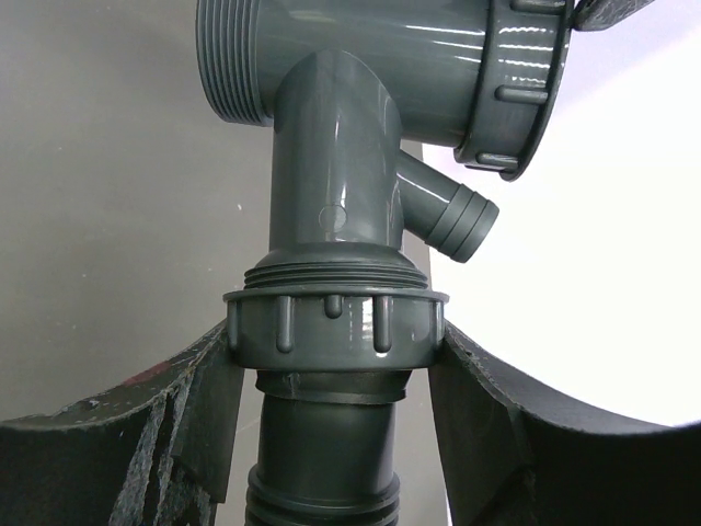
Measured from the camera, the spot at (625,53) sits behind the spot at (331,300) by 19.8 inches.
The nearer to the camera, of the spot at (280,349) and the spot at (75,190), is the spot at (280,349).
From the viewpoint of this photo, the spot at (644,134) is 23.3 inches away.
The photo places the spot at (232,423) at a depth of 4.8 inches.
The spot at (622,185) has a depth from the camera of 23.6 inches.
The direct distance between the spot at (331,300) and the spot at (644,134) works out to 26.2 inches.
